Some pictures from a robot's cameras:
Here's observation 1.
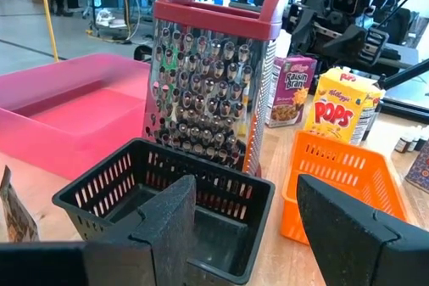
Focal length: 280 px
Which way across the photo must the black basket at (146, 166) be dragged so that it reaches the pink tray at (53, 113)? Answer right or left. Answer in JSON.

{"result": "left"}

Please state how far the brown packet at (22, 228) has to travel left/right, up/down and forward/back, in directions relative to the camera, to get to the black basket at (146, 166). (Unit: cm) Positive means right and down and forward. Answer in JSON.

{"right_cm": 0.3, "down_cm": -0.6, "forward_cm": 18.4}

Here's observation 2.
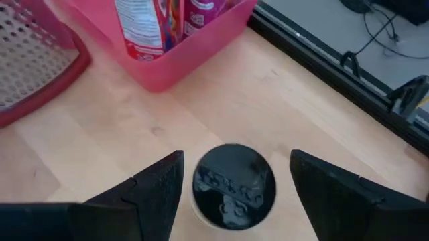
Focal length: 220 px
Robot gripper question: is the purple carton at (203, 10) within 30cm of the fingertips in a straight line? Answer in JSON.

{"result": true}

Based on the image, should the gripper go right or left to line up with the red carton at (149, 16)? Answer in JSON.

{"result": "left"}

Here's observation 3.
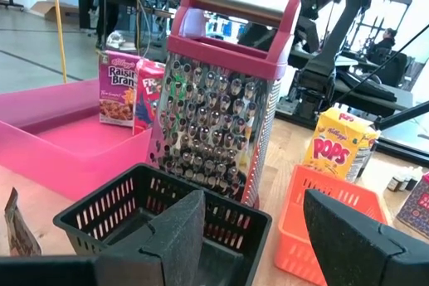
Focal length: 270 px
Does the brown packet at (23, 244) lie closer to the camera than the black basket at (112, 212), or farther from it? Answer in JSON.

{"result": "closer"}

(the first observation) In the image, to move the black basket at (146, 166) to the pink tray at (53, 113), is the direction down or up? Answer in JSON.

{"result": "up"}

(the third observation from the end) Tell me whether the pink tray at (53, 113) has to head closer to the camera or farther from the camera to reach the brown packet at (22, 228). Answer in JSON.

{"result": "closer"}

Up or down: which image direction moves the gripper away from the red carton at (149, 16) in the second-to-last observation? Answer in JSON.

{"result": "down"}

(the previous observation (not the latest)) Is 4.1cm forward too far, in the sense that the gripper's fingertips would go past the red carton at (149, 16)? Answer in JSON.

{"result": false}

